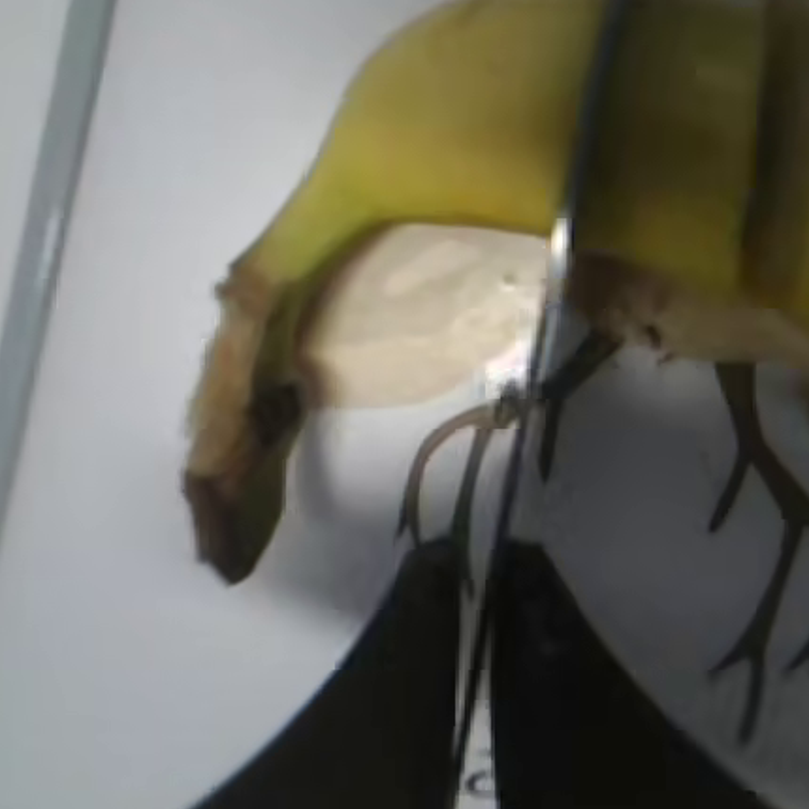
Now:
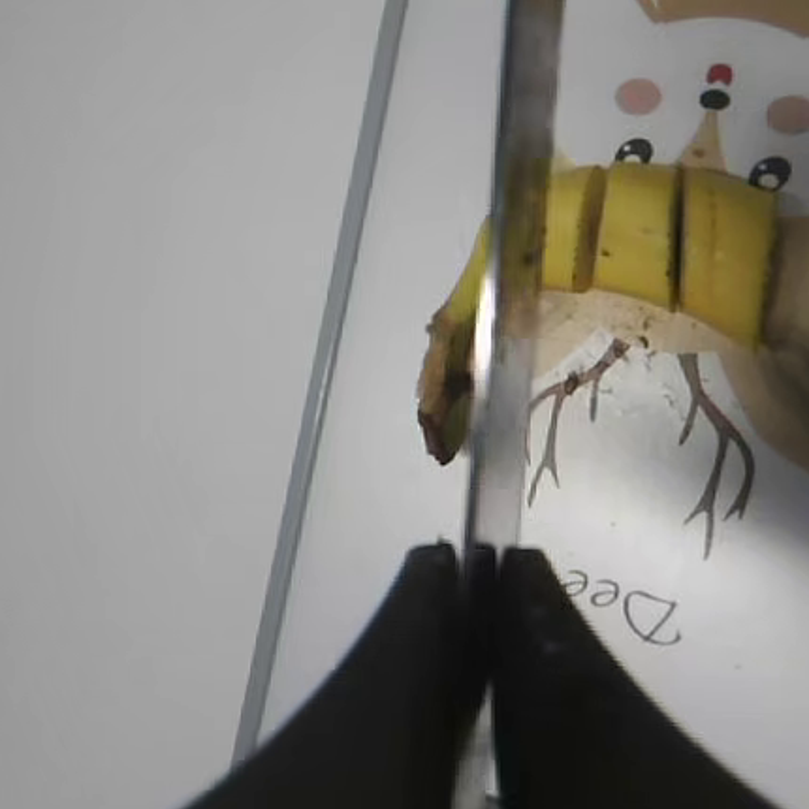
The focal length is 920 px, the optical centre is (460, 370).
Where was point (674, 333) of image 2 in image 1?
[715, 325]
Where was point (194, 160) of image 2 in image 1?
out of view
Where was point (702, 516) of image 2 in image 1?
[744, 666]
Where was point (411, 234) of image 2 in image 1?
[188, 90]
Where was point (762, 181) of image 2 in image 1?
out of view
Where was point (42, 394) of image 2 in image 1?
out of view
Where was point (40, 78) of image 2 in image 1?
out of view
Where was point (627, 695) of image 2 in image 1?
on the gripper
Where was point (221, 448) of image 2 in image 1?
out of view
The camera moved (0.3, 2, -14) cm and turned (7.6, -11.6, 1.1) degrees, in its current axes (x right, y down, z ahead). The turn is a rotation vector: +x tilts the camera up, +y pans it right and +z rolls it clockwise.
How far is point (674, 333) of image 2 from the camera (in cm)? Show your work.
Match in image 1: (715, 325)
Lens distortion: small
With the camera's turn undone = (715, 325) rotated by (-7.6, 11.6, -1.1) degrees = (932, 442)
Shift in x = 932 - 674 = 258 px
Pixels from centre = 932 - 460 = 472 px
Depth = (focal length × move right - pixels from centre × move ahead) / shift = (920 × 0.3 - 472 × (-14)) / 258 = (276 - (-6608)) / 258 = 6884 / 258 = 26.7 cm
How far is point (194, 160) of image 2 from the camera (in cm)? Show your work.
Match in image 1: out of view, so can't triangulate
Depth by eye ≈ 33.4 cm
